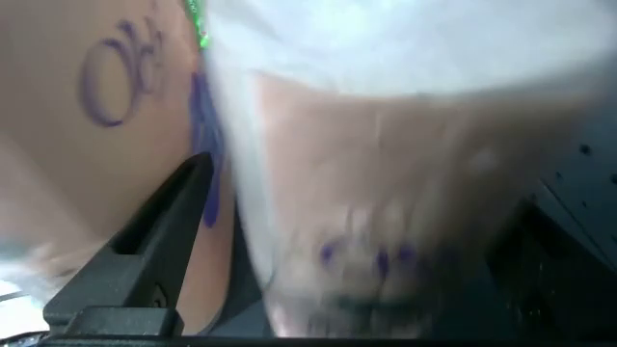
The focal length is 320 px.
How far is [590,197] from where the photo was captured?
19.3cm

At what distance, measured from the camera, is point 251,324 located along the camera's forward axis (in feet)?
0.605

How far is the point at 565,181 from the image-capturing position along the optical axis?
0.206m

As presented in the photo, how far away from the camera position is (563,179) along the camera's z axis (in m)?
0.207

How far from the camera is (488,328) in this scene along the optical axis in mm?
190

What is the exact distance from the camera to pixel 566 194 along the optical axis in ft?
0.665
